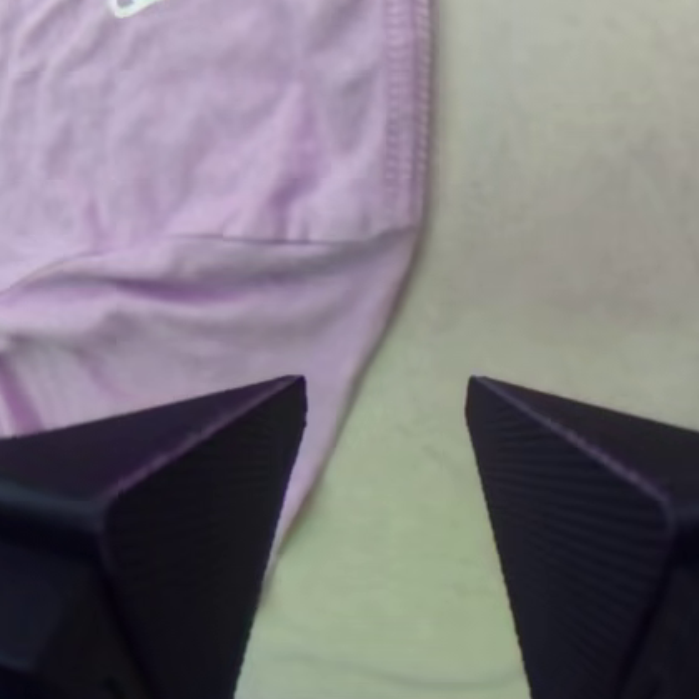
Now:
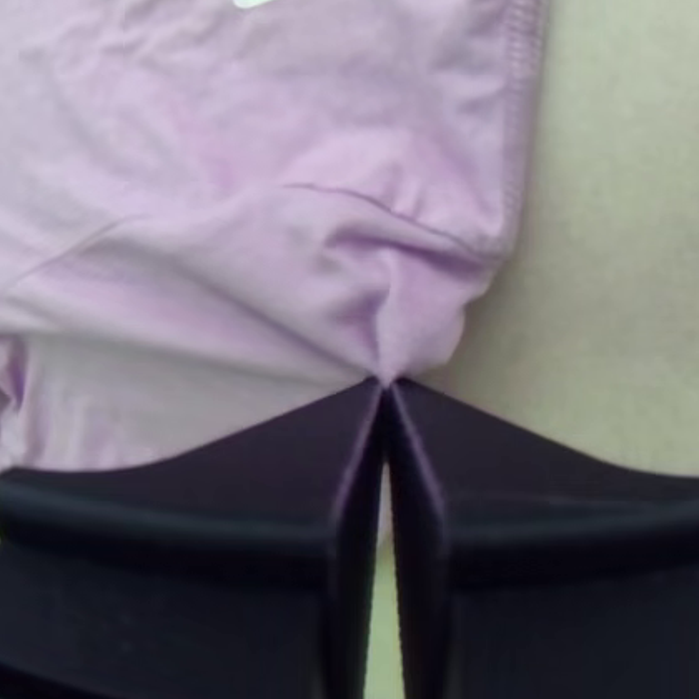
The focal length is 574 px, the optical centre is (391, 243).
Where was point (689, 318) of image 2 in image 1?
[622, 262]
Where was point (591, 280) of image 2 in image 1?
[511, 236]
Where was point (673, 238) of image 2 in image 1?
[591, 182]
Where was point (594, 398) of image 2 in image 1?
[534, 354]
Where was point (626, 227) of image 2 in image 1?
[540, 177]
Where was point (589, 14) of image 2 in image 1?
out of view
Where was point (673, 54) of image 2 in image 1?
out of view
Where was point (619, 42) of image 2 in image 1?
out of view
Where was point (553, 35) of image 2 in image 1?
out of view
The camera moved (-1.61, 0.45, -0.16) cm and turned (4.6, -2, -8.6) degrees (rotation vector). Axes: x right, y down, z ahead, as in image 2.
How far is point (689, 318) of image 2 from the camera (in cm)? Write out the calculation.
In image 1: (622, 262)
Lens distortion: too large to triangulate
Depth by eye: about 12.3 cm
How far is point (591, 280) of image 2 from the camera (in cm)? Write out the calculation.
In image 1: (511, 236)
Lens distortion: too large to triangulate
Depth by eye: about 12.8 cm
